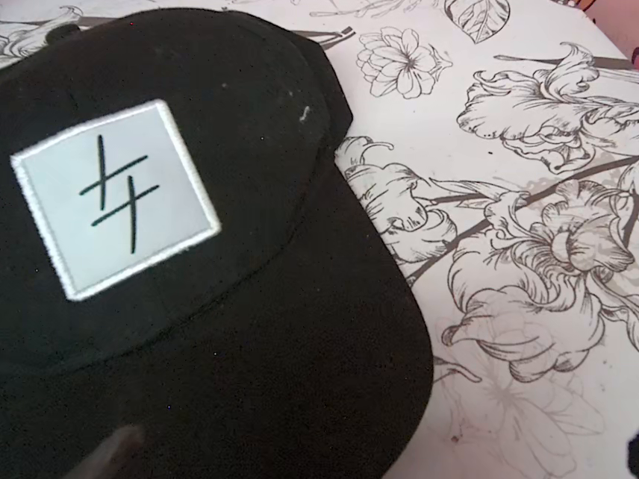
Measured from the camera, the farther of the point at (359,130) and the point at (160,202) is the point at (359,130).
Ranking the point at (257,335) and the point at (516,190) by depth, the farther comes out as the point at (516,190).
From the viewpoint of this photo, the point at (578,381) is 183 mm away.
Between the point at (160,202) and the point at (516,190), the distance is 159 mm.
